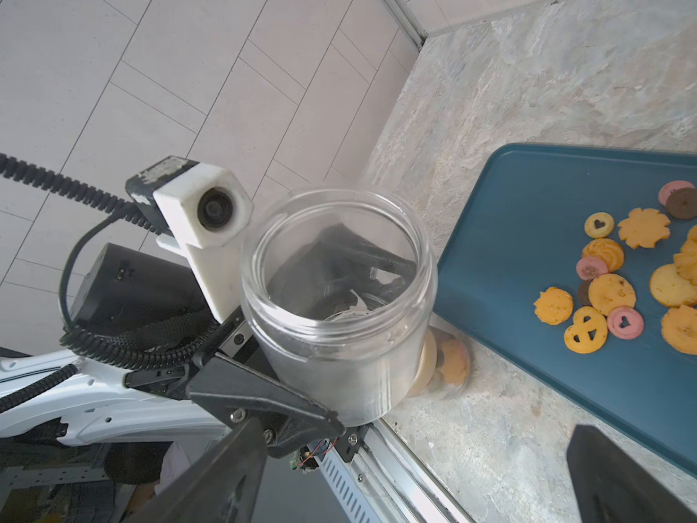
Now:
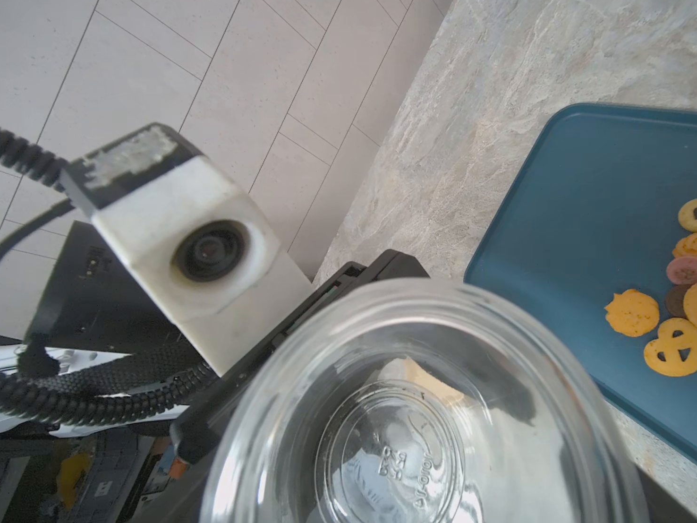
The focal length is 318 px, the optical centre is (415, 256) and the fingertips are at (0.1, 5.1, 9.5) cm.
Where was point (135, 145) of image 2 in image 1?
[164, 165]
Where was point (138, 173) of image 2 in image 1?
[170, 174]
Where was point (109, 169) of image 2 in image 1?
[154, 175]
